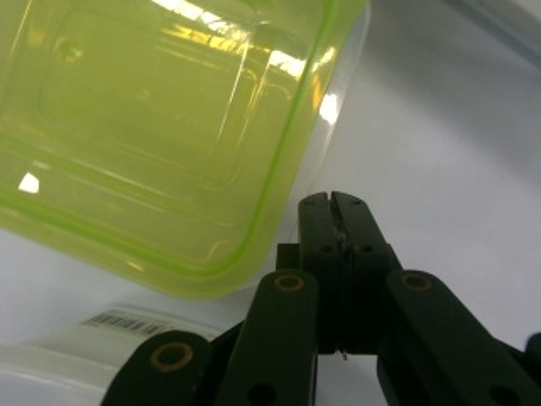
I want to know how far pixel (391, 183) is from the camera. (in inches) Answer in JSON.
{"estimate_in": 5.7}
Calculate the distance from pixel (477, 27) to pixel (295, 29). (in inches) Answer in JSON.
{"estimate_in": 2.8}
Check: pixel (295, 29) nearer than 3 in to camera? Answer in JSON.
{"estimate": false}
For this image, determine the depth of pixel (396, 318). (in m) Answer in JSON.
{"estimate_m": 0.065}
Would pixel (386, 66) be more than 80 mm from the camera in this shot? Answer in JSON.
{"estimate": true}
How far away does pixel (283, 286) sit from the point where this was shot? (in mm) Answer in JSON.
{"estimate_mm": 73}
